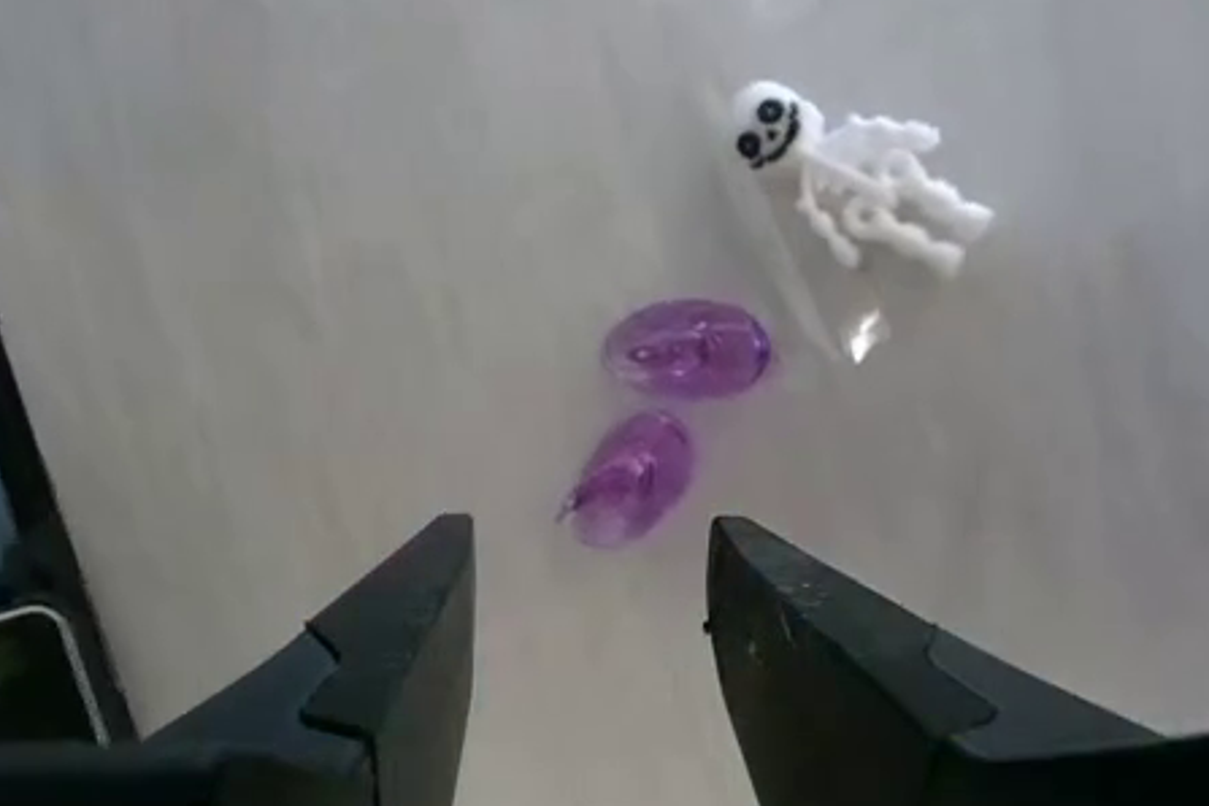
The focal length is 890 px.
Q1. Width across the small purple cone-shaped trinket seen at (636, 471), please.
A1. 1.4 cm.

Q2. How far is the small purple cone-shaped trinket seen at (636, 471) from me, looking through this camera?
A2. 13.2 cm.

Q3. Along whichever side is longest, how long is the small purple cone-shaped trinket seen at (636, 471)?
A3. 2.4 cm.

